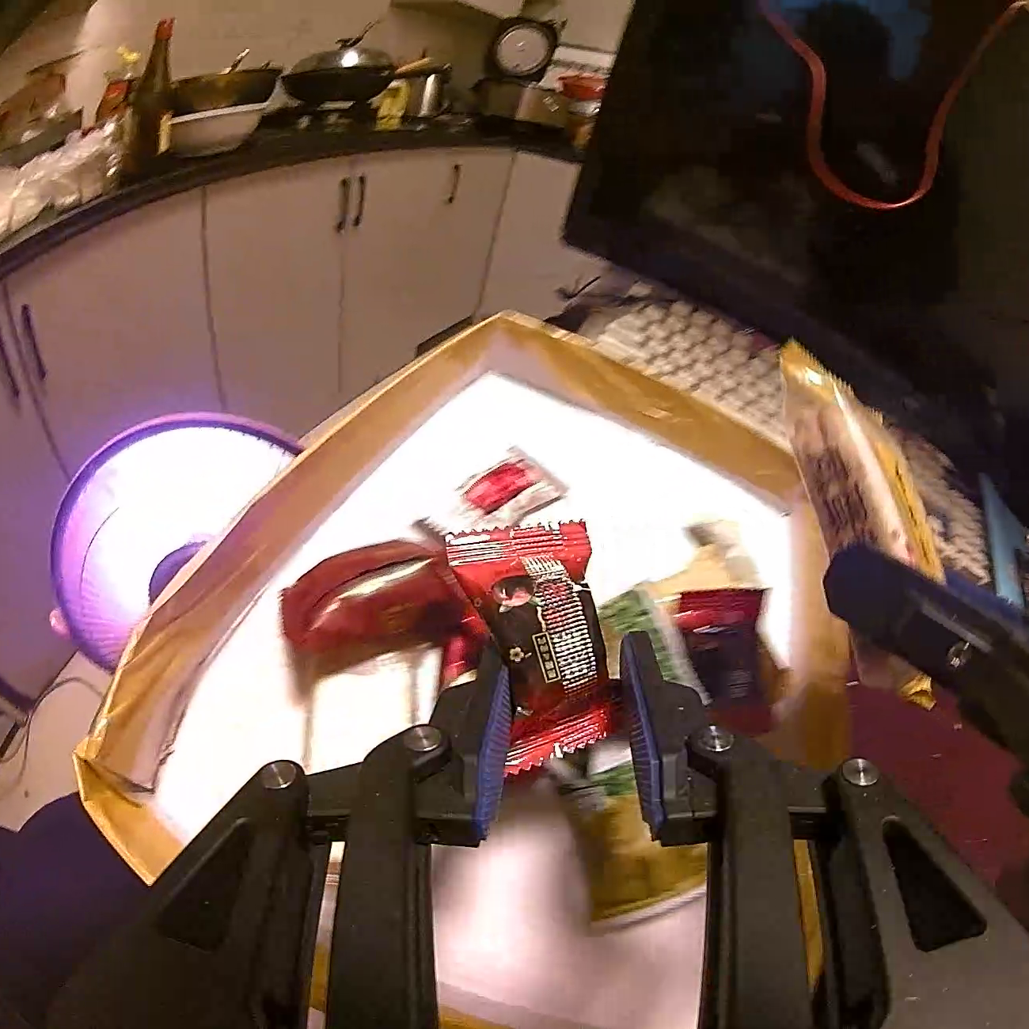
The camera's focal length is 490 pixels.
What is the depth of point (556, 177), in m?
1.302
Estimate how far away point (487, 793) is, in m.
0.074
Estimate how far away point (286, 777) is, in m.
0.065
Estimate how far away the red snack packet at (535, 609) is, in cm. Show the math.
Physical size ≈ 5.9 cm
Endpoints: (512, 529), (575, 749)
Apparent size = √((575 − 512)² + (749 − 529)²) = 229 px
Distance = focal length × physical size ÷ apparent size = 490 × 5.9 ÷ 229 = 12.6 cm
